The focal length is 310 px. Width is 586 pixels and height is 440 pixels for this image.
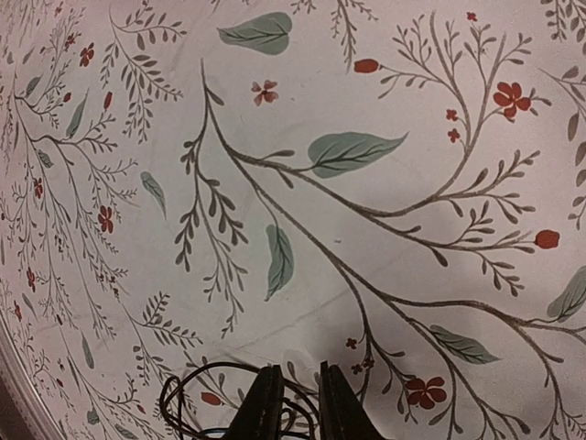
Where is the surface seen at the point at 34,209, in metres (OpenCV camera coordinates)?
(-0.185, -0.006, 0.169)

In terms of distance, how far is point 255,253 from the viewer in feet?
0.37

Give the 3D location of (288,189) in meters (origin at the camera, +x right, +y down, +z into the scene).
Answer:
(-0.002, -0.010, 0.107)

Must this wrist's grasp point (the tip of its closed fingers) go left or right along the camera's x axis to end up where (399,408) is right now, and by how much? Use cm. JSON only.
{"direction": "right", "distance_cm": 3.8}

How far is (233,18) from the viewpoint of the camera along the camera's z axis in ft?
0.36

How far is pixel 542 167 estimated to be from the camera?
0.259 ft

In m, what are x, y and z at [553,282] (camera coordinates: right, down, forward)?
(0.088, 0.022, 0.079)

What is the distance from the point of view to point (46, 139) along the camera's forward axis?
0.527ft

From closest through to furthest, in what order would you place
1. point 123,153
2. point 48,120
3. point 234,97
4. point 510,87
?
point 510,87
point 234,97
point 123,153
point 48,120

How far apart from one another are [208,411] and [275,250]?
0.09 metres

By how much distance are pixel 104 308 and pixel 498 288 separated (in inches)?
7.21

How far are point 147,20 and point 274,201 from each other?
119mm

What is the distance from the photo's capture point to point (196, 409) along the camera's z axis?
0.423ft

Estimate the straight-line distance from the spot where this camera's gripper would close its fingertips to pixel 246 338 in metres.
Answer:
0.03

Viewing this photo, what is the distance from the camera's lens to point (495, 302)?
86 mm

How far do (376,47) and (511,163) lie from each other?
2.34 inches

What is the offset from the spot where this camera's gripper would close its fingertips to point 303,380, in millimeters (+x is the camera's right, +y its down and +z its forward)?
(2, 11, 16)

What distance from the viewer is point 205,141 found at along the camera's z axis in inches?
4.61

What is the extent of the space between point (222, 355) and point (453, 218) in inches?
4.07

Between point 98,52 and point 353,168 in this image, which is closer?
point 353,168

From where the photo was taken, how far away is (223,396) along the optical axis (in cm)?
12.2

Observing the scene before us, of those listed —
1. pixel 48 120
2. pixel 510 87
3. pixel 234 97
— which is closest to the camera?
pixel 510 87

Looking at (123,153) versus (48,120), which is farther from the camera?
(48,120)

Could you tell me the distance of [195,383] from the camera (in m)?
0.13

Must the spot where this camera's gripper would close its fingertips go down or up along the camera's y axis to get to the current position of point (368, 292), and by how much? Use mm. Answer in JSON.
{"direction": "up", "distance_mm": 27}
